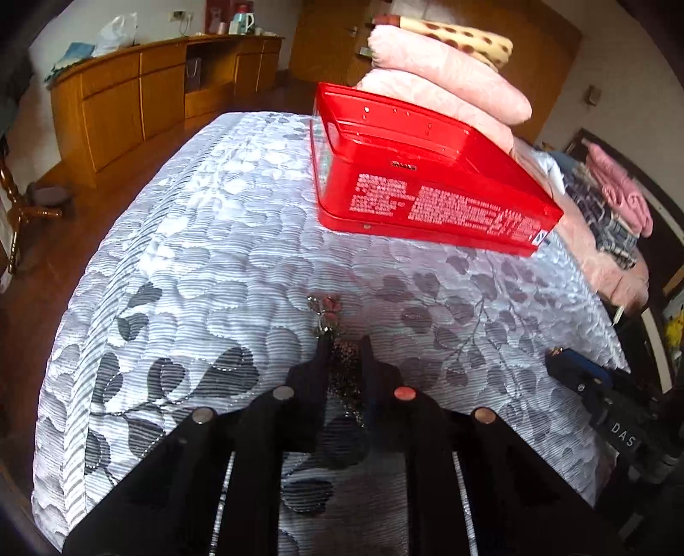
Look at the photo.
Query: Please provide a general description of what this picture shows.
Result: The picture shows a black gripper over a bed with a grey leaf-patterned quilted cover, with a small chain-like item between its jaws, a red open container and folded bedding beyond it, and wooden furniture in the background.
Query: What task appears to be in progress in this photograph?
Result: The gripper appears to be handling a small, chain-like piece of jewellery on the bed.
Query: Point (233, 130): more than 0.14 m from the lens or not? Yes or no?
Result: Yes.
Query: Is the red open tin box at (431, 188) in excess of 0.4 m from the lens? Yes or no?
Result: No.
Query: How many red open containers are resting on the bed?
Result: There is one red open container on the bed.
